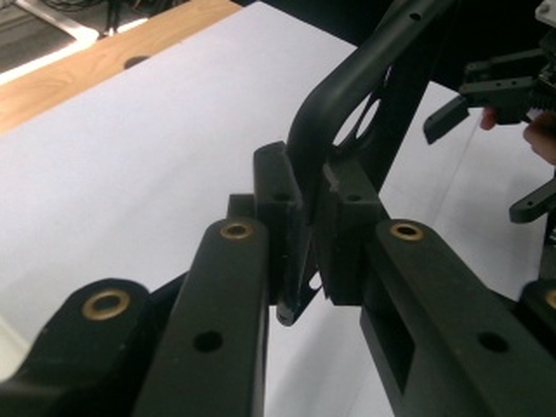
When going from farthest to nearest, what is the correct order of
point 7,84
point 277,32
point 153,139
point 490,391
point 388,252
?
1. point 277,32
2. point 7,84
3. point 153,139
4. point 388,252
5. point 490,391

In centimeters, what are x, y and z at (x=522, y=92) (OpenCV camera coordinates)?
(18.3, -8.7, 28.3)

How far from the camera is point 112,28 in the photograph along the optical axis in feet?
5.507

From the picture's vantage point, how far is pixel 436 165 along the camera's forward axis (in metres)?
0.444

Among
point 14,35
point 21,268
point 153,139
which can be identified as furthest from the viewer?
point 14,35

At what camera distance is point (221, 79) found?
1.566 feet

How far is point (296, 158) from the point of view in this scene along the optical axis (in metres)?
0.103

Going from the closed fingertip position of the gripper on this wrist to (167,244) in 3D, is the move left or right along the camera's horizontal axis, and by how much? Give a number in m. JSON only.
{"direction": "left", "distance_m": 0.097}

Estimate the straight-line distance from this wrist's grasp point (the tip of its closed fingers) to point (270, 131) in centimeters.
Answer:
33.4

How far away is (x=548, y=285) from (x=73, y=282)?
300mm

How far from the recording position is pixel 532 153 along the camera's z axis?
0.497 meters

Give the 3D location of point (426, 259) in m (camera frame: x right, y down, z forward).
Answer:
(0.028, 0.010, 0.071)

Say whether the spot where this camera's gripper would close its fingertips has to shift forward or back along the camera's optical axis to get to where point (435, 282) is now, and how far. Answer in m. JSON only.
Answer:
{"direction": "back", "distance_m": 0.042}

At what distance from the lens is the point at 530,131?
0.921 ft

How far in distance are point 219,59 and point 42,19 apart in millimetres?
1638

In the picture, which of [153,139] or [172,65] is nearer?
[153,139]

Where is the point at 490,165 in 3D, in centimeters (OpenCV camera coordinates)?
(26.1, -5.2, 46.3)

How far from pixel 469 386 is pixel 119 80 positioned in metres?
0.478

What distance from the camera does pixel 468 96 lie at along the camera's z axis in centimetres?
30.6

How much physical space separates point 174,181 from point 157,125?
3.24 inches

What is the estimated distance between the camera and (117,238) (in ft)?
1.027

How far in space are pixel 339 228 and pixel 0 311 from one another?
0.917 ft

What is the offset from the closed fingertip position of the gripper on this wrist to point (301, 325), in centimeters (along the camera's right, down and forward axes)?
(1.4, 9.6, 18.6)

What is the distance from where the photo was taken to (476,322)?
0.057 meters

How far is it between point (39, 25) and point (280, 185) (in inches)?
79.86

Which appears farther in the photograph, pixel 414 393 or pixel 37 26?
pixel 37 26

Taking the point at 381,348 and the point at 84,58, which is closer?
the point at 381,348
